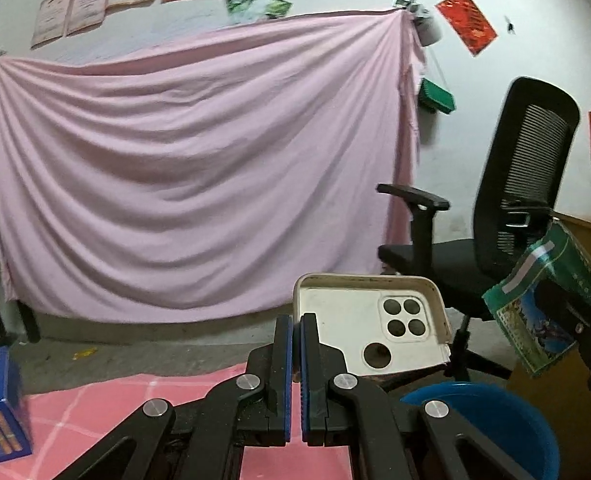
Q1. Give the pixel coordinates of a pink sheet.
A1. 192,172

Q2. Tell me how far into the scene the spot at 200,355 sits, measured from the camera. (Unit: centimetres)
A2. 107.9 cm.

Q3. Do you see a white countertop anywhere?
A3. No.

Q4. At which pixel can you see the pink checked tablecloth, and how far away, in centimetres?
A4. 106,409, 25.4 cm

Q5. Locate a cream phone case and estimate the distance from the camera (centimetres).
A5. 367,322, 12.7 cm

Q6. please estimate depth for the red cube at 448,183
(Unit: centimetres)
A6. Not found.

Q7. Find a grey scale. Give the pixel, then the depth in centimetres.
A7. Not in this picture.

Q8. Estimate how far from the lens the spot at 286,0 is. (Unit: centimetres)
A8. 86.2 cm.

